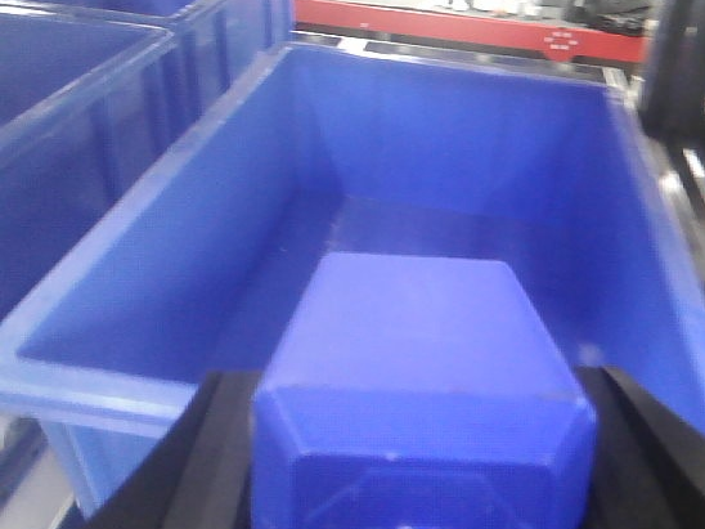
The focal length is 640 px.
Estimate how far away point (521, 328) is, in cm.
9.1
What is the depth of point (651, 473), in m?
0.08
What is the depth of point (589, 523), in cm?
7.6
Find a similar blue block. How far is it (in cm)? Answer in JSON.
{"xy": [412, 339], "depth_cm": 8.6}
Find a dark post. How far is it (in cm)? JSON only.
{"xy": [688, 41], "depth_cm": 89.3}
